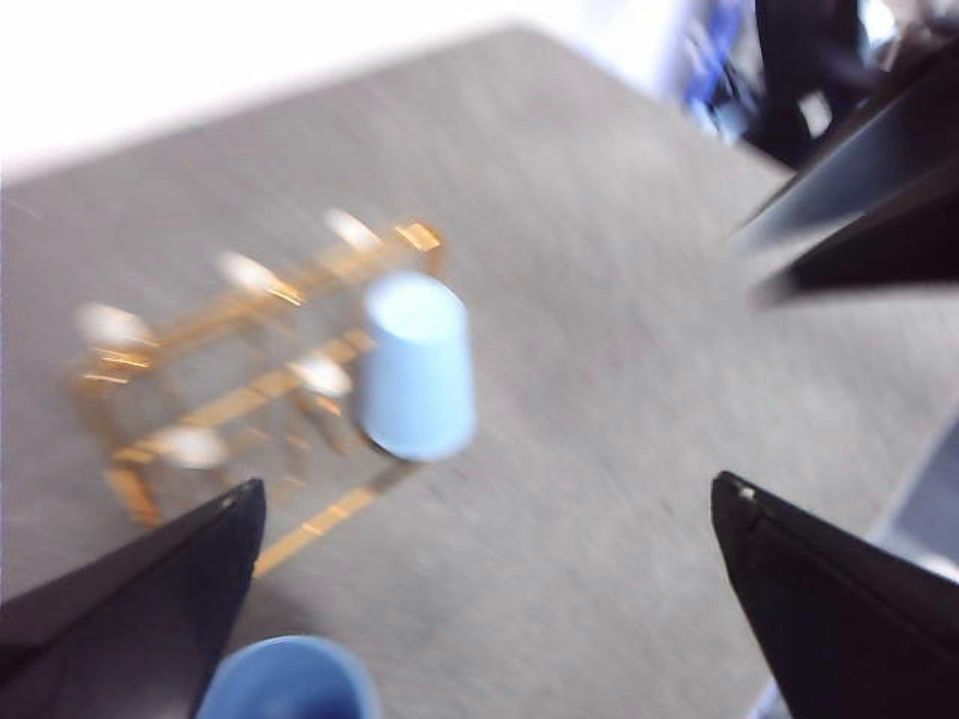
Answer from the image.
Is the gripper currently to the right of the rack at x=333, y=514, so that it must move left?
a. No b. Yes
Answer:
b.
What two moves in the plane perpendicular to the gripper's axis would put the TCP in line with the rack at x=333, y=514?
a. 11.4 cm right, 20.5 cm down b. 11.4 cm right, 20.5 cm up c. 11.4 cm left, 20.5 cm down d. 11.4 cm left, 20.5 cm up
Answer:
c.
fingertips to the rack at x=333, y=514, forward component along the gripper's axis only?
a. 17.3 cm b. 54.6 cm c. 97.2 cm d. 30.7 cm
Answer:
d.
